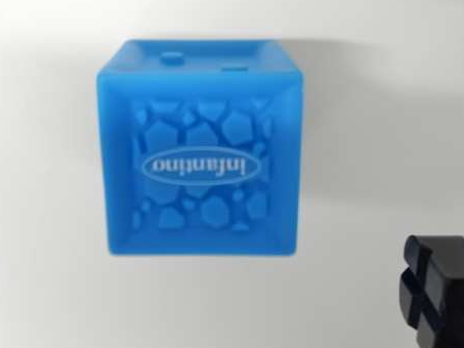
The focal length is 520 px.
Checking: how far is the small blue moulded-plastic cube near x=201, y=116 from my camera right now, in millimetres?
137 mm

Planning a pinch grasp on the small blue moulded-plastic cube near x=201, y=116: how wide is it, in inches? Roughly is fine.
2 in

